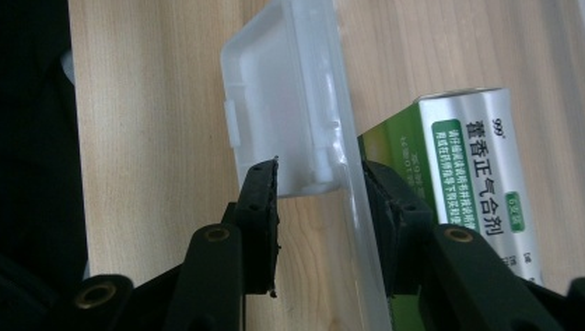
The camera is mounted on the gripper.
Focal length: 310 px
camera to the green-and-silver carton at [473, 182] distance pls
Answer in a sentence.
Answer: Relative to the camera, the green-and-silver carton at [473, 182] sits at a depth of 3.5 inches.
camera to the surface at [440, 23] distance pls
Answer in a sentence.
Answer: Relative to the camera, the surface at [440, 23] sits at a depth of 7.6 inches.
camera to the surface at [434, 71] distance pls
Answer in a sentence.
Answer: Relative to the camera, the surface at [434, 71] sits at a depth of 7.5 inches.
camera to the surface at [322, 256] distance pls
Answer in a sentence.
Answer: Relative to the camera, the surface at [322, 256] sits at a depth of 7.0 inches.
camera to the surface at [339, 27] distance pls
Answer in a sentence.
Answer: Relative to the camera, the surface at [339, 27] sits at a depth of 7.5 inches.
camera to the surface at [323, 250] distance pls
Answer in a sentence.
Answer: Relative to the camera, the surface at [323, 250] sits at a depth of 7.0 inches.
